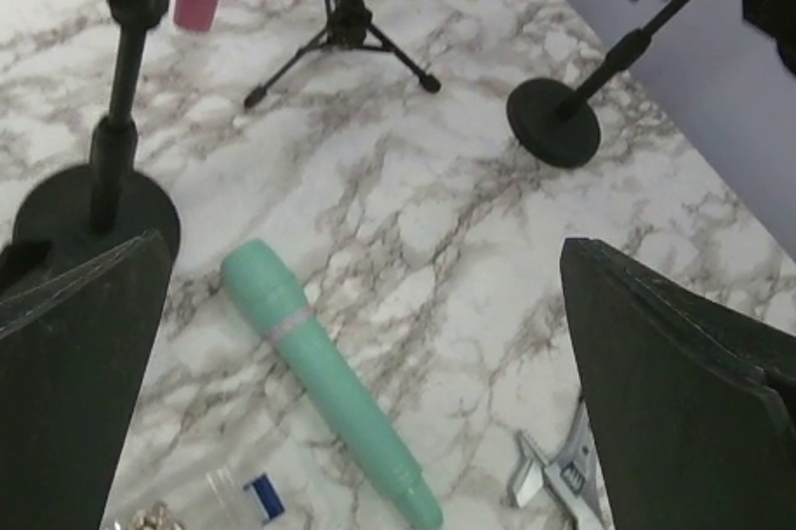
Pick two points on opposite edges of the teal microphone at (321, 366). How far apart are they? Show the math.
True size: about 23.3 cm
Endpoints: (235, 251), (440, 525)
Size in pixels = sqrt((440 - 235)^2 + (525 - 251)^2) = 342 px
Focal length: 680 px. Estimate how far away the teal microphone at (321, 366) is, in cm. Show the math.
Depth = focal length * true size / size in pixels = 680 * 23.3 / 342 = 46.3 cm
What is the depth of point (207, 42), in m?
0.61
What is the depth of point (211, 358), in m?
0.47
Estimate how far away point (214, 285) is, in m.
0.50
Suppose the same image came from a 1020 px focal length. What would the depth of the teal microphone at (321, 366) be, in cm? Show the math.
Depth = focal length * true size / size in pixels = 1020 * 23.3 / 342 = 69.5 cm
